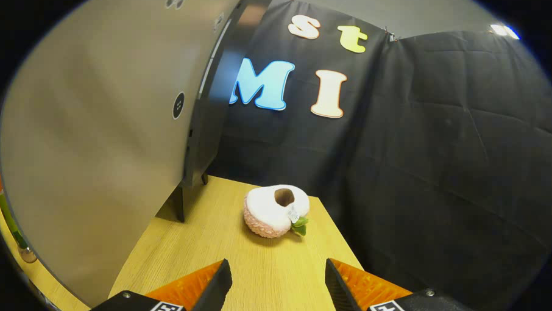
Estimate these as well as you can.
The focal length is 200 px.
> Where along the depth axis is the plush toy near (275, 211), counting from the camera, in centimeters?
The plush toy near (275, 211) is at a depth of 43.9 cm.
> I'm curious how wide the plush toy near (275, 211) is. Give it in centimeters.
The breadth of the plush toy near (275, 211) is about 16.7 cm.
